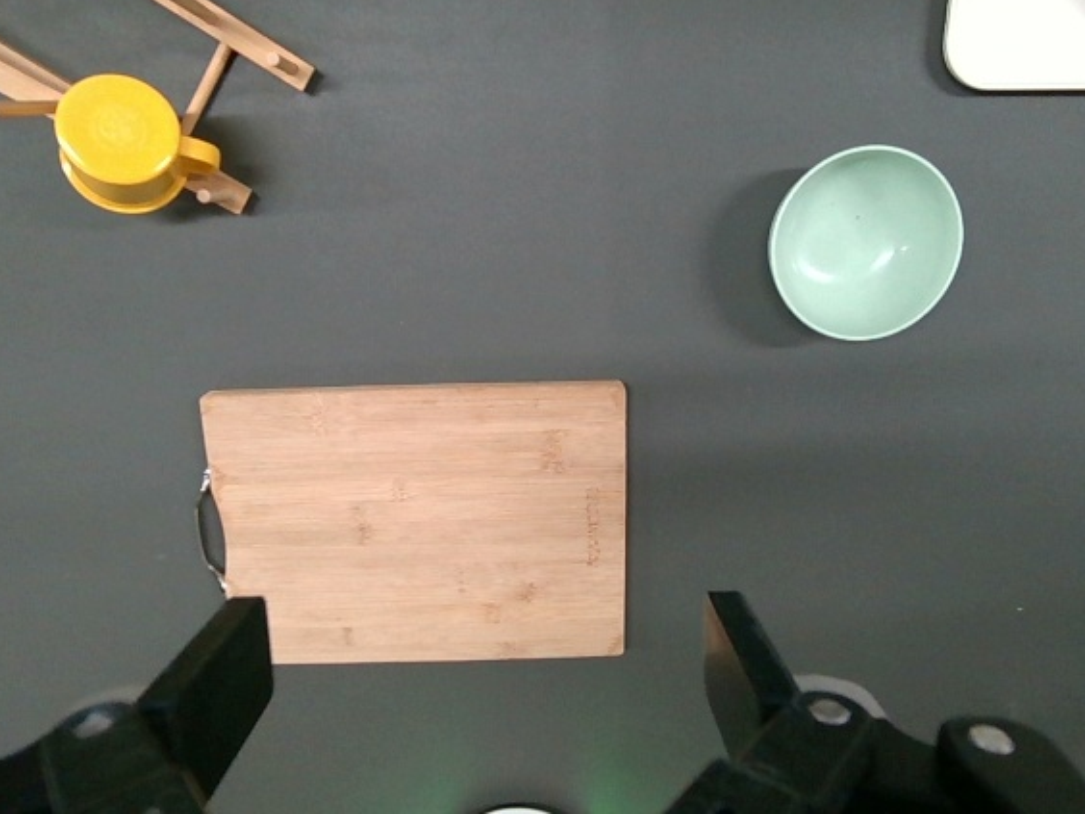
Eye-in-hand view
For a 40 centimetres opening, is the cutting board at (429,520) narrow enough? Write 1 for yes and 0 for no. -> 1
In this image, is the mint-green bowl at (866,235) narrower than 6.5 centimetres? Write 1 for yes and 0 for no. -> 0
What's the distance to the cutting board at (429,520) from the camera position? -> About 59.6 centimetres.
